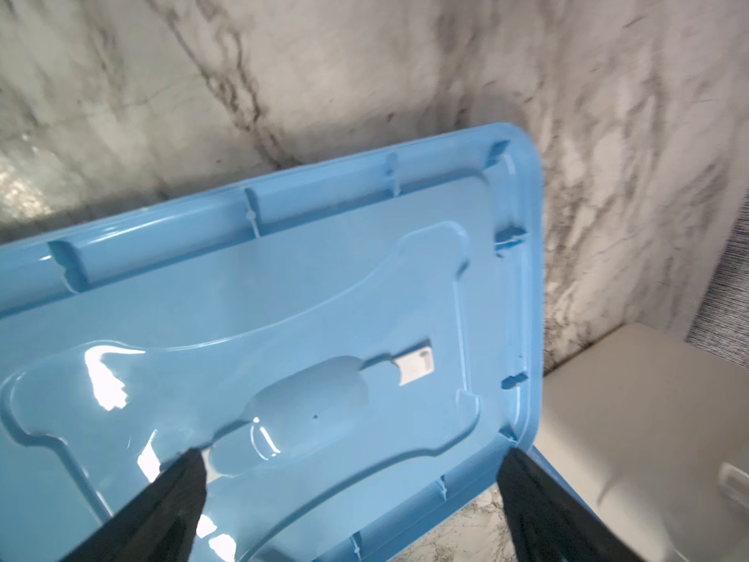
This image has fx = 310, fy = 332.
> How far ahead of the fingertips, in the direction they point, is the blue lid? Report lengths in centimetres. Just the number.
8.4
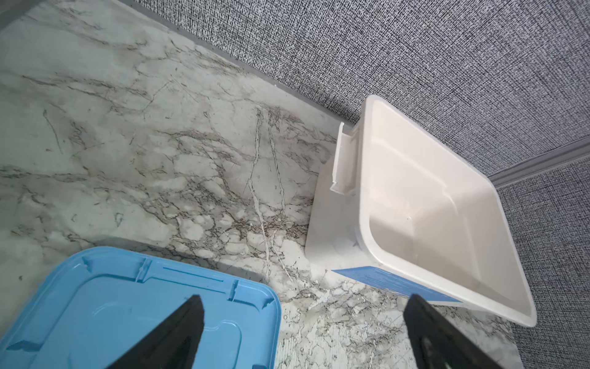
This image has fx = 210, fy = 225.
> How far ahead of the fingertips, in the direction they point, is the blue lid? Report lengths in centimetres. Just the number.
9.2
